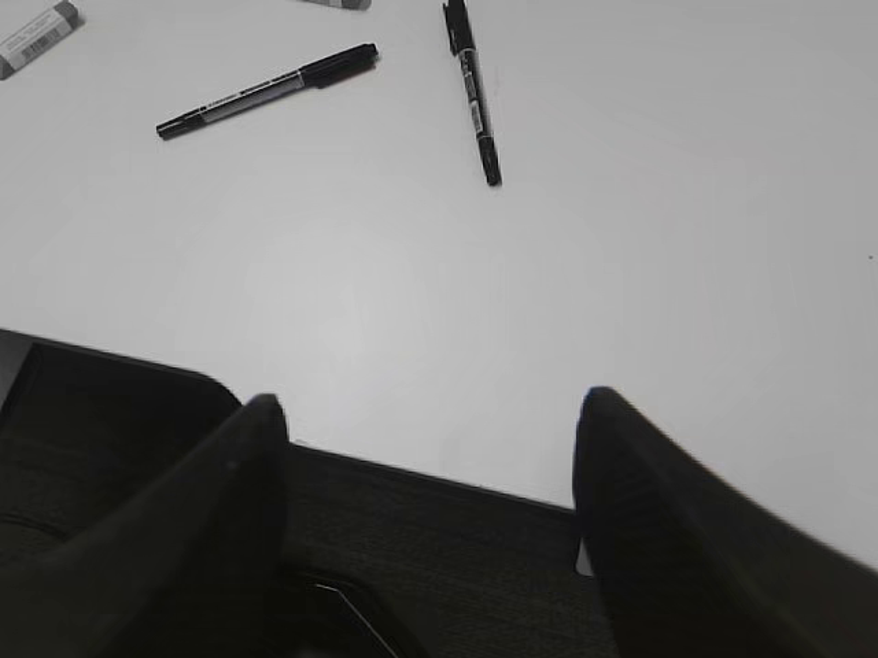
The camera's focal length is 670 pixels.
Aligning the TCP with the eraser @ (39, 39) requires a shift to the left.
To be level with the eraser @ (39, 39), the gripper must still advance 36.0 centimetres.
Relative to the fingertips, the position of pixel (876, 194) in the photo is higher.
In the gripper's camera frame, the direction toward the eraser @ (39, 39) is up.
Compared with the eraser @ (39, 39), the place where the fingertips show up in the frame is lower.
